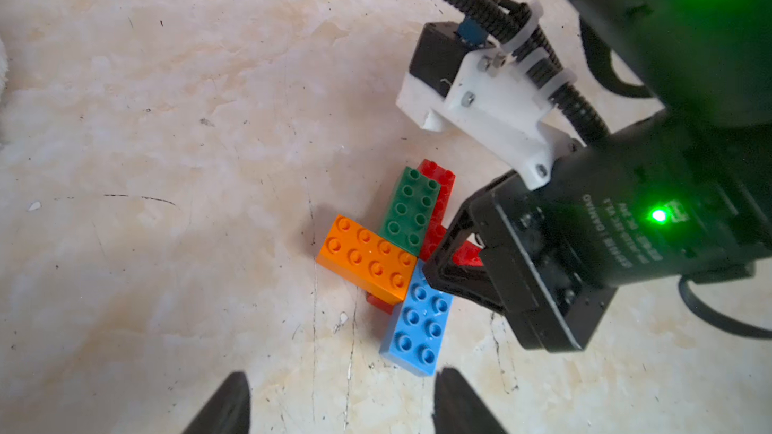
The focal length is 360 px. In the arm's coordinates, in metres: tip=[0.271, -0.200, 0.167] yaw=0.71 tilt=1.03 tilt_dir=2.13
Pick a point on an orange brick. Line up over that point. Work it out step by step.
Orange brick: at (358, 256)
Spot straight below the gripper: (279, 406)
Error right in the picture ≈ 0.042 m
Error up in the picture ≈ 0.080 m
Picture right, in the arm's axes = (cos(yaw), sin(yaw)) = (cos(0.71), sin(0.71)) = (0.758, 0.652)
Picture up, in the arm's axes = (-sin(yaw), cos(yaw)) = (-0.652, 0.758)
Move = error right × picture right + error up × picture up = 0.042 × (0.758, 0.652) + 0.080 × (-0.652, 0.758) = (-0.020, 0.088) m
Goal = tip + move = (0.271, -0.200) + (-0.020, 0.088) = (0.251, -0.112) m
Length of the move = √((-0.020)² + 0.088²) = 0.090 m
Lined up before the move (within 0.02 m)? 0.090 ≥ 0.02, so no
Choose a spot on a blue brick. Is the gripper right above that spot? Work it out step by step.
Blue brick: at (411, 343)
Spot straight below the gripper: (279, 406)
Error right in the picture ≈ 0.075 m
Error up in the picture ≈ 0.030 m
Picture right, in the arm's axes = (cos(yaw), sin(yaw)) = (cos(0.71), sin(0.71)) = (0.758, 0.652)
Picture up, in the arm's axes = (-sin(yaw), cos(yaw)) = (-0.652, 0.758)
Move = error right × picture right + error up × picture up = 0.075 × (0.758, 0.652) + 0.030 × (-0.652, 0.758) = (0.037, 0.072) m
Goal = tip + move = (0.271, -0.200) + (0.037, 0.072) = (0.308, -0.128) m
Length of the move = √(0.037² + 0.072²) = 0.081 m
Lined up (within 0.02 m)? 0.081 ≥ 0.02, so no
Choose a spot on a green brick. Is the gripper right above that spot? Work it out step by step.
Green brick: at (408, 216)
Spot straight below the gripper: (279, 406)
Error right in the picture ≈ 0.081 m
Error up in the picture ≈ 0.112 m
Picture right, in the arm's axes = (cos(yaw), sin(yaw)) = (cos(0.71), sin(0.71)) = (0.758, 0.652)
Picture up, in the arm's axes = (-sin(yaw), cos(yaw)) = (-0.652, 0.758)
Move = error right × picture right + error up × picture up = 0.081 × (0.758, 0.652) + 0.112 × (-0.652, 0.758) = (-0.012, 0.138) m
Goal = tip + move = (0.271, -0.200) + (-0.012, 0.138) = (0.259, -0.062) m
Length of the move = √((-0.012)² + 0.138²) = 0.139 m
Lined up (within 0.02 m)? 0.139 ≥ 0.02, so no
